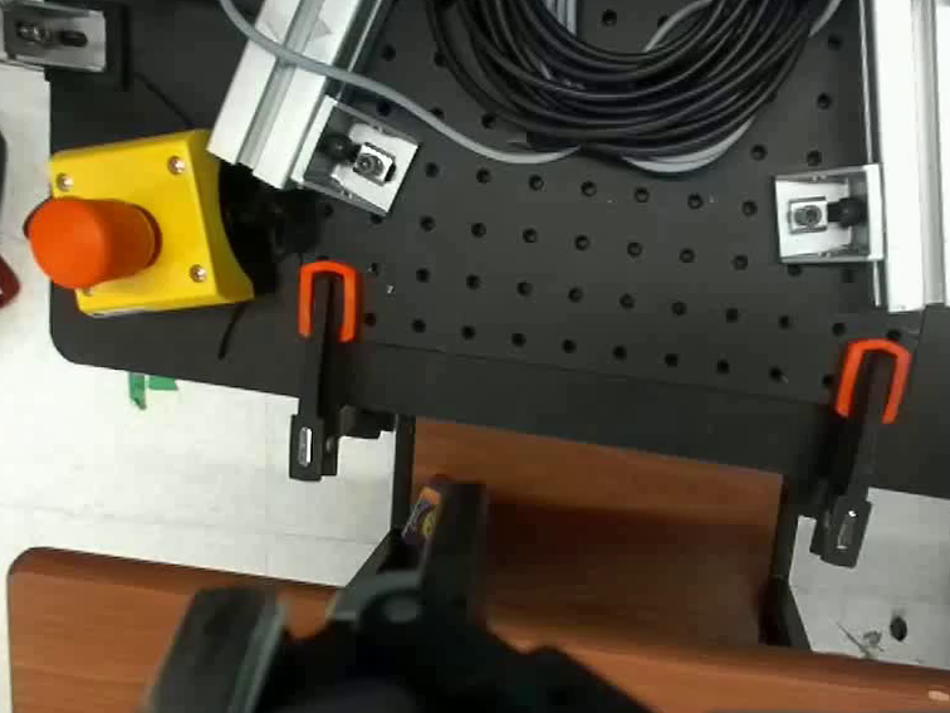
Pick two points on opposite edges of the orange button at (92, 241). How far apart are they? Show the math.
True size ≈ 3.8 cm
Edge pixels: (92, 199), (92, 287)
Size in the image = 287 − 199 = 88 px
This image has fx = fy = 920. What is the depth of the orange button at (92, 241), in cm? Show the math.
Distance from the camera = focal length × true size ÷ size in the image = 920 × 3.8 ÷ 88 = 39.7 cm
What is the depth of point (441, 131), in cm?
43.2
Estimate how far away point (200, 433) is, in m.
1.26
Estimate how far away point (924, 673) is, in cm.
46.5
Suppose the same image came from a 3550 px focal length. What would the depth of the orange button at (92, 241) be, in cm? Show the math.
Distance from the camera = focal length × true size ÷ size in the image = 3550 × 3.8 ÷ 88 = 153.3 cm
